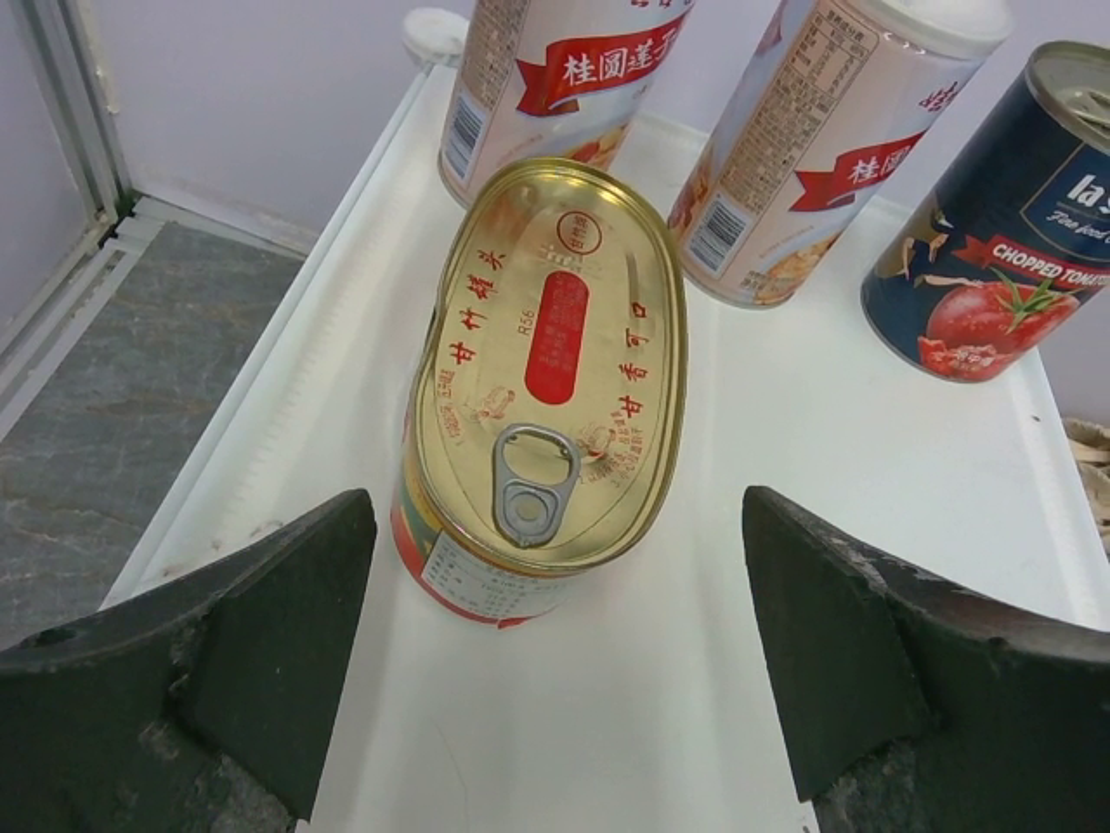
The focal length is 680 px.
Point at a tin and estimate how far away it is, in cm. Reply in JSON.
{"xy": [548, 389], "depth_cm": 17.8}
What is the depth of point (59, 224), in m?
0.57
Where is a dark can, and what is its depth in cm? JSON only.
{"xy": [999, 255], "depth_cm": 24.1}
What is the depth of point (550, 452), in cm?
16.8
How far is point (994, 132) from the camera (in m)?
0.23
